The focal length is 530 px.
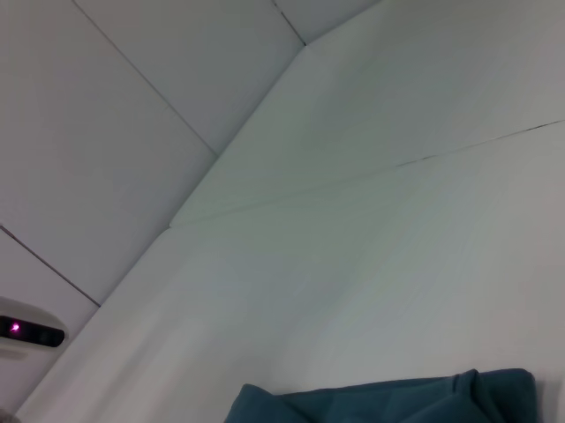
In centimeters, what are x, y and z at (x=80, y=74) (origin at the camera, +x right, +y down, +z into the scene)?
(-36.4, -24.7, 95.1)

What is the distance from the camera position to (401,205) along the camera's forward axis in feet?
1.670

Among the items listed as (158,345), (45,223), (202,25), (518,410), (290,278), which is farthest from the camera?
(202,25)

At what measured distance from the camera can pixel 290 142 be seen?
87.5cm

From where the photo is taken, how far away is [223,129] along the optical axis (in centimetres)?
114.6

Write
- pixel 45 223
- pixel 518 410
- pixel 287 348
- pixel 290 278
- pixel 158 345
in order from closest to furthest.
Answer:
pixel 518 410, pixel 287 348, pixel 290 278, pixel 158 345, pixel 45 223

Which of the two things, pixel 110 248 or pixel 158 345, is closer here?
pixel 158 345

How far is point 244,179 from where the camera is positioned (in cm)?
89.2

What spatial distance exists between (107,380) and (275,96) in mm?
702

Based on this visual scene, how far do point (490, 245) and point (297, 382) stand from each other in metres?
0.181

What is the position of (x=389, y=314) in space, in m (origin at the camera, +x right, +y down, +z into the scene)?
(0.078, 0.076, 0.410)

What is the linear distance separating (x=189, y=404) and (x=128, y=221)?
1.771 ft

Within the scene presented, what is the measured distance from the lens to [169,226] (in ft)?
3.394

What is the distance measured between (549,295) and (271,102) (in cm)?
89.4

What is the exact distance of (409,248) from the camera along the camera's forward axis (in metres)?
0.453

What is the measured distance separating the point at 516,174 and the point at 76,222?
2.407ft

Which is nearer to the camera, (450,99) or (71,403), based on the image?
(450,99)

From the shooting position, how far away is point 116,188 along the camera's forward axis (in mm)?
975

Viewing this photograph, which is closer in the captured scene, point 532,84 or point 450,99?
point 532,84

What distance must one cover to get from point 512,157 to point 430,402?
22.8 centimetres

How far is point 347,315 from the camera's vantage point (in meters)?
0.444

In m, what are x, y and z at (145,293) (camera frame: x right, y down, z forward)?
(-0.217, 0.121, 0.820)

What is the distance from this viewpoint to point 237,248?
70.3 centimetres
